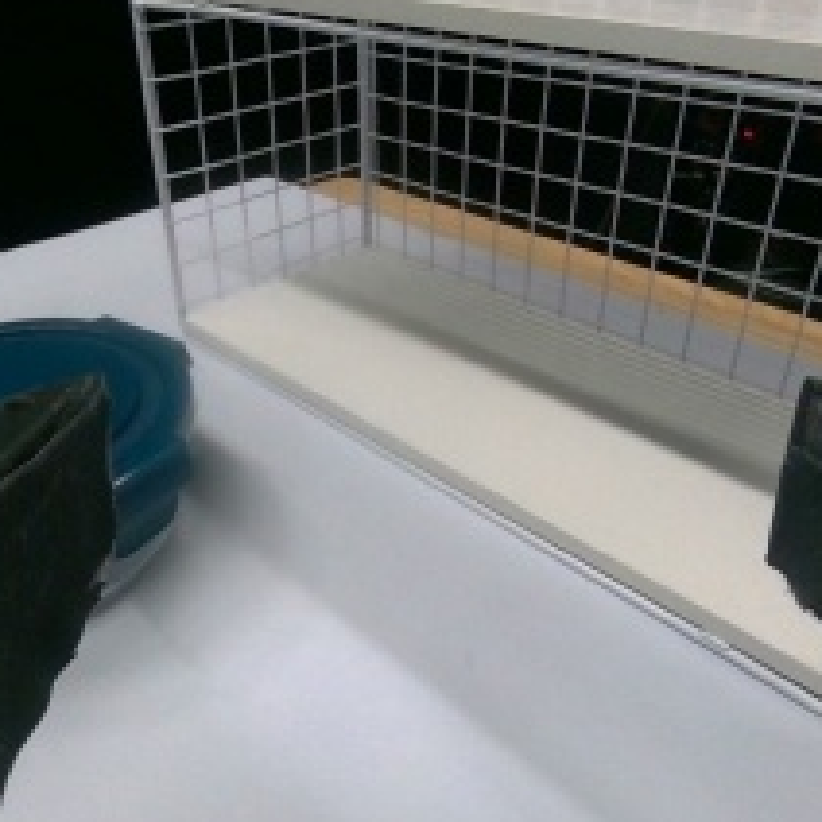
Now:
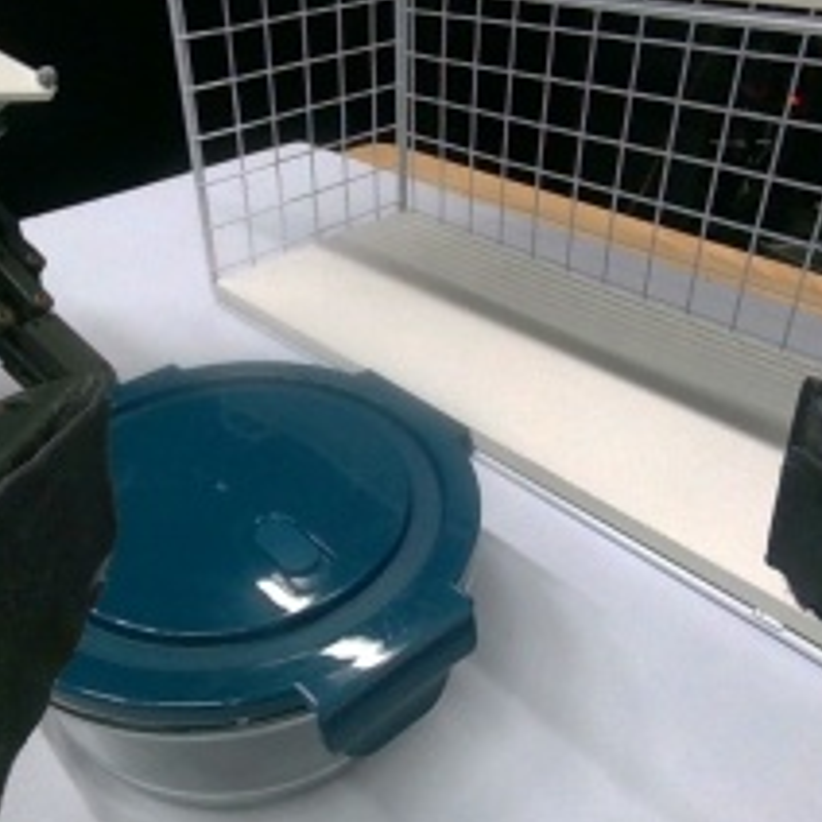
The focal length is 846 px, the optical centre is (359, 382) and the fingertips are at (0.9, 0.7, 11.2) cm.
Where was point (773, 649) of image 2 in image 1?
[722, 669]
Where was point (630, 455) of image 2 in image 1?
[584, 482]
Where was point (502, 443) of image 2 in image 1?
[457, 471]
